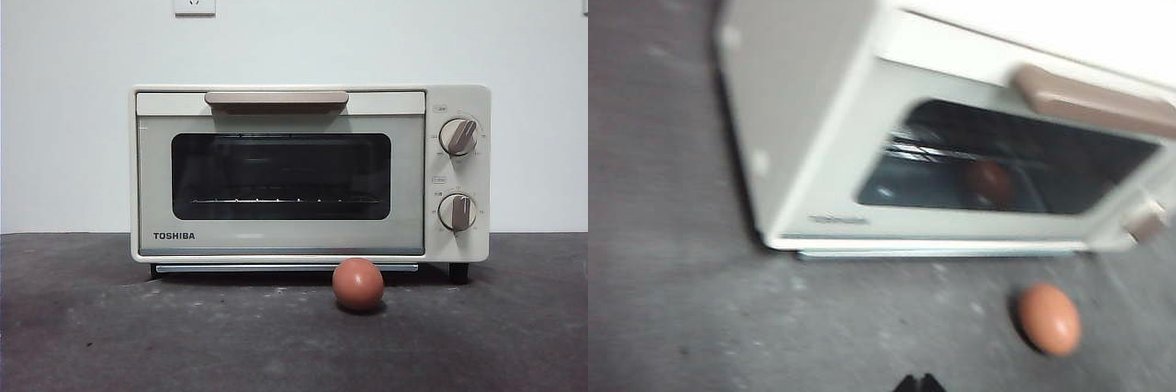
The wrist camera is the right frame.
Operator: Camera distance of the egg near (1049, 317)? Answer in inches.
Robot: Approximately 17 inches.
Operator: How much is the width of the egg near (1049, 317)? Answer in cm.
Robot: It measures about 6 centimetres.
